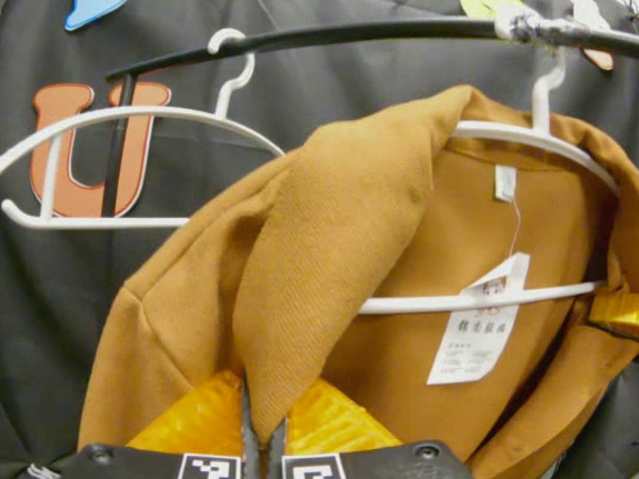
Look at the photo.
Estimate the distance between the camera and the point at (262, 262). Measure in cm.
~11.8 cm
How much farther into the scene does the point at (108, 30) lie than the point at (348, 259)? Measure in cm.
~35.4 cm
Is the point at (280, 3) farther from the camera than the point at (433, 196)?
yes
